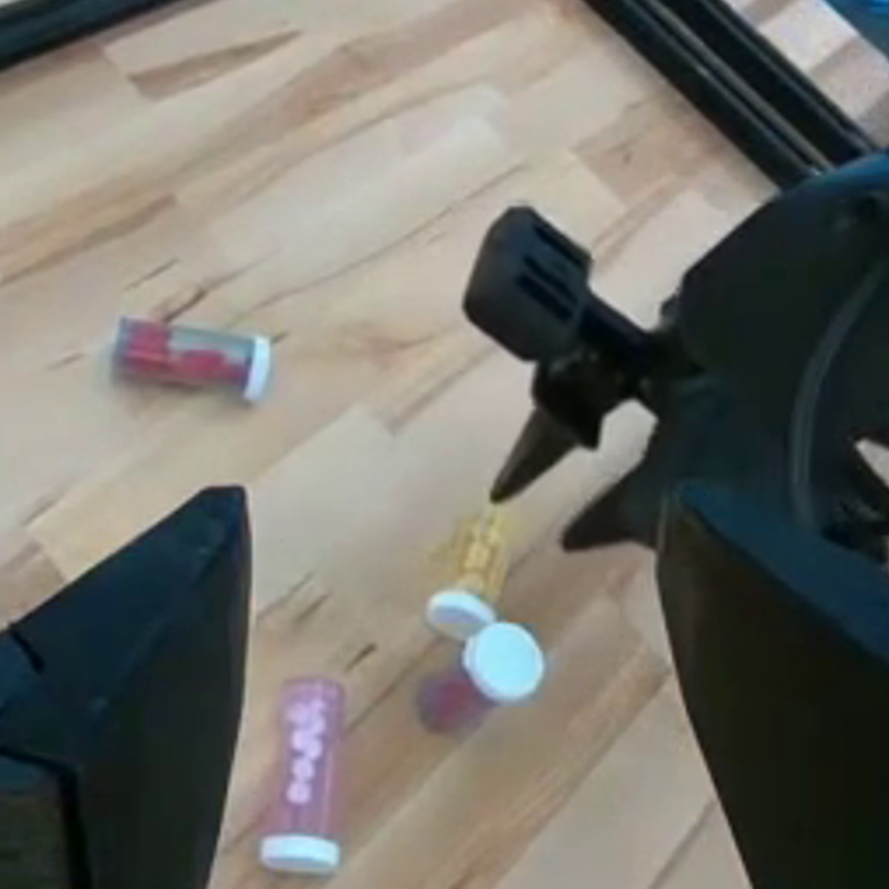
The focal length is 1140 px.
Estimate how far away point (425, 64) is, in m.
0.63
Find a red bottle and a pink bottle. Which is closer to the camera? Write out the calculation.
Red bottle: at (190, 355), depth ≈ 46.8 cm
Pink bottle: at (309, 775), depth ≈ 40.4 cm
Comparison: 40.4 < 46.8
Answer: pink bottle
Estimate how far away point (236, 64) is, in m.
0.58
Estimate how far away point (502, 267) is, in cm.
36.1
